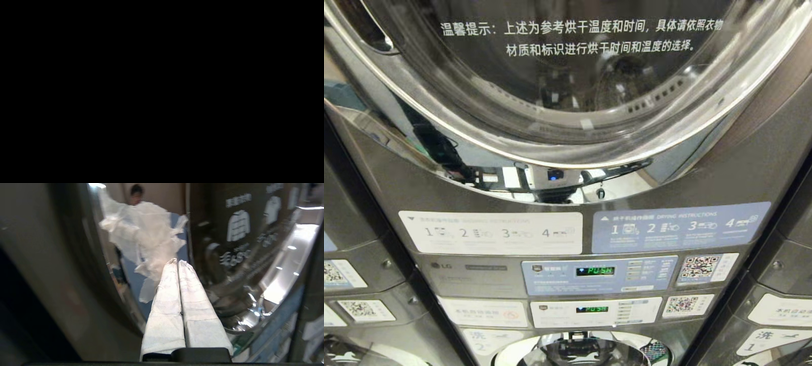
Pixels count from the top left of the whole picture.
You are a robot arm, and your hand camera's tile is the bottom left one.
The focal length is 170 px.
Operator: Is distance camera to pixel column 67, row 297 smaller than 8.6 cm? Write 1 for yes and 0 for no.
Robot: 0
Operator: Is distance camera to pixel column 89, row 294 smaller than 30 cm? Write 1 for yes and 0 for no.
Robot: 1
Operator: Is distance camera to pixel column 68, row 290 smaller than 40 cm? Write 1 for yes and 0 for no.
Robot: 1
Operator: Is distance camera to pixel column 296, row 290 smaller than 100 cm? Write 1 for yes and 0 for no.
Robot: 1
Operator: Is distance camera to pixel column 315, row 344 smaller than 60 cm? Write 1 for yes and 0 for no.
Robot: 0
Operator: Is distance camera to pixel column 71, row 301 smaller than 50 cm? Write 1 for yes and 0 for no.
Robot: 1
